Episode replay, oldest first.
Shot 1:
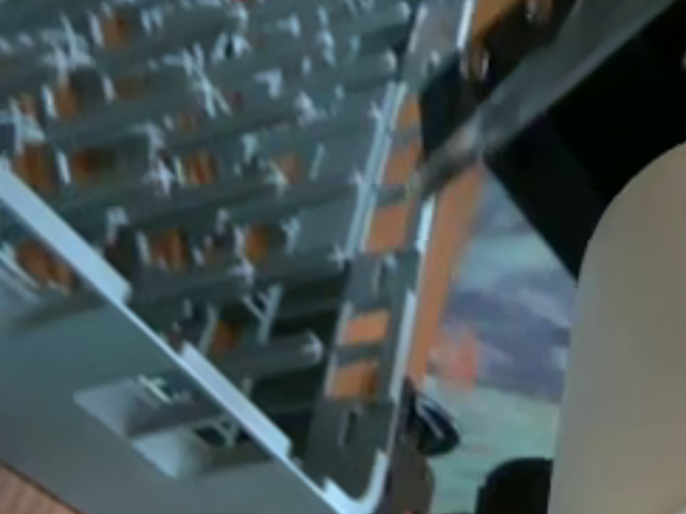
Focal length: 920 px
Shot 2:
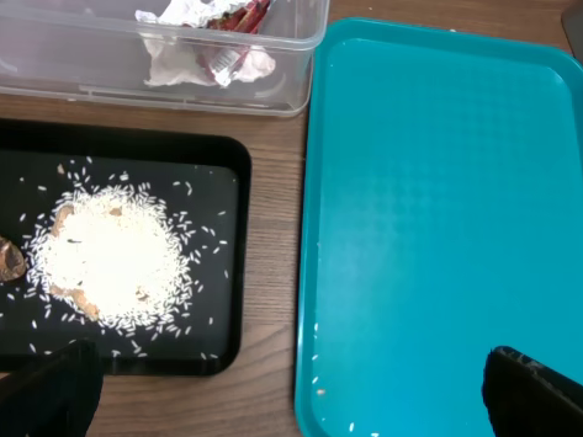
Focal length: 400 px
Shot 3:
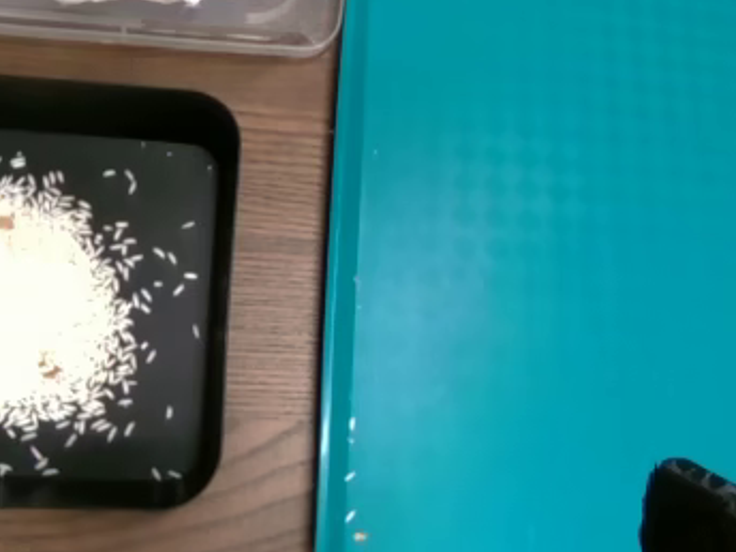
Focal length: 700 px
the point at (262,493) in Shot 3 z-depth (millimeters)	325
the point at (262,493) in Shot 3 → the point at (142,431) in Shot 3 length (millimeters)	62
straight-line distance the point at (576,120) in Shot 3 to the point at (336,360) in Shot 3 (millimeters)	195
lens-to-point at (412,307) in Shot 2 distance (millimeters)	347
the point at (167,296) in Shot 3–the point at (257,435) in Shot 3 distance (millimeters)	79
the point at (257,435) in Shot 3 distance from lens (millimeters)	330
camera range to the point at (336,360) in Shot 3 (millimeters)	337
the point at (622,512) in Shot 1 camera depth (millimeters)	70
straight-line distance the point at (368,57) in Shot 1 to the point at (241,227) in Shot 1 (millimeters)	139
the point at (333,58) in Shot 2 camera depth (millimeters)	406
